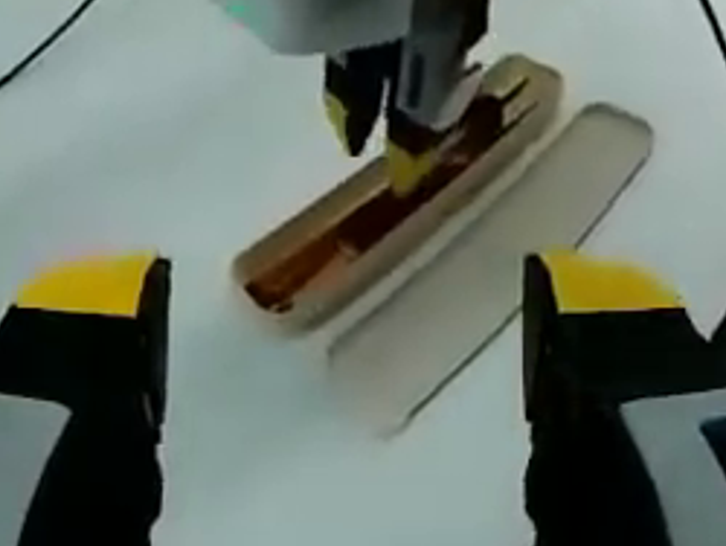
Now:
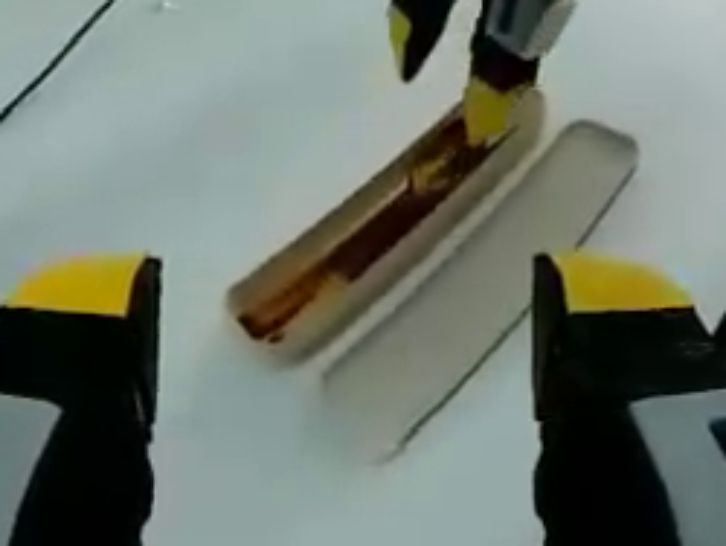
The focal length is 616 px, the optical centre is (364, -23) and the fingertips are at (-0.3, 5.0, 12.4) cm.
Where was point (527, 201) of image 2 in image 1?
[541, 181]
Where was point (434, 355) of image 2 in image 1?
[441, 332]
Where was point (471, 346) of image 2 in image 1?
[478, 326]
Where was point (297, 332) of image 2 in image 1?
[305, 302]
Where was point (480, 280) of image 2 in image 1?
[489, 259]
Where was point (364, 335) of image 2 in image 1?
[371, 309]
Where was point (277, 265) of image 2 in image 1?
[279, 239]
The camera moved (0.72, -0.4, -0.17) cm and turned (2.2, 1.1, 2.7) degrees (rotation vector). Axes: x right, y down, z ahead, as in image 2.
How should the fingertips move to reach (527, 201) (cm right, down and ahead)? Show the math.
Same point in image 1: (541, 181)
Lens distortion: noticeable, but triangulation still works here
Without the rotation = (541, 181) rotated by (-2.2, -1.1, -2.7) degrees = (541, 198)
Shift in x = 541 − 527 = 14 px
Pixels from centre = 541 − 364 = 177 px
Depth = (focal length × move right − pixels from centre × move ahead) / shift = (616 × 0.72 − 177 × (-0.17)) / 14 = (443.52 − (-30.09)) / 14 = 473.61 / 14 = 33.8 cm
Right of the camera ≈ 9.6 cm
Down from the camera ≈ 13.3 cm
From the fingertips = (right, down, depth) − fingertips = (9.6, 13.3, 33.8) − (-0.3, 5.0, 12.4) = (9.9, 8.3, 21.4) cm
If I closed now, would that point be between the fingertips? no
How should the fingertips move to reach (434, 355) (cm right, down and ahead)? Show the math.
Same point in image 1: (441, 332)
Lens distortion: too large to triangulate
Estimated depth ≈ 26.7 cm
Right of the camera ≈ 3.5 cm
Down from the camera ≈ 19.1 cm
From the fingertips = (right, down, depth) − fingertips = (3.5, 19.1, 26.7) − (-0.3, 5.0, 12.4) = (3.8, 14.1, 14.3) cm
If I closed now, would that point be between the fingertips? no
